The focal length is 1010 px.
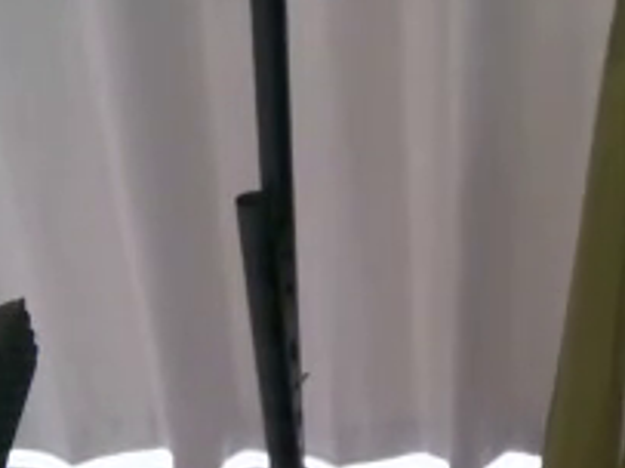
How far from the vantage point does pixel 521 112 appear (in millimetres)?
1260

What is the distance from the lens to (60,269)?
4.599 ft

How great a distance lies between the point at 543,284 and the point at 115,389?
643 millimetres

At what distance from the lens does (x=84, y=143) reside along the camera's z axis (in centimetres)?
131.9

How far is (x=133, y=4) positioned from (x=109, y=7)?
30 mm

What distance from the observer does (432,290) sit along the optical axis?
4.492 feet

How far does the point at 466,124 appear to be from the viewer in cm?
126.3

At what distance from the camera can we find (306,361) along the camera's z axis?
1457 mm

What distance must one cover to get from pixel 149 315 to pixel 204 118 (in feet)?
0.941

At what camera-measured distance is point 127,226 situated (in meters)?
1.349

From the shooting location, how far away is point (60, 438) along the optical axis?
60.35 inches

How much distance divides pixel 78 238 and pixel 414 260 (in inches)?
18.03

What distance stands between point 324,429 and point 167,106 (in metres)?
0.537

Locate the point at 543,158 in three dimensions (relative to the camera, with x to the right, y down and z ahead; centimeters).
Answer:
(29.2, -9.2, 128.5)

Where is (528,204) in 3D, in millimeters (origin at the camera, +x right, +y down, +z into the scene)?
(280, -34, 1311)

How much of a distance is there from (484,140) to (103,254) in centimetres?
53.6

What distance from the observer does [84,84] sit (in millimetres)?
1287

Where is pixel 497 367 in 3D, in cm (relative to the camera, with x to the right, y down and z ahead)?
(26.3, 19.4, 141.3)
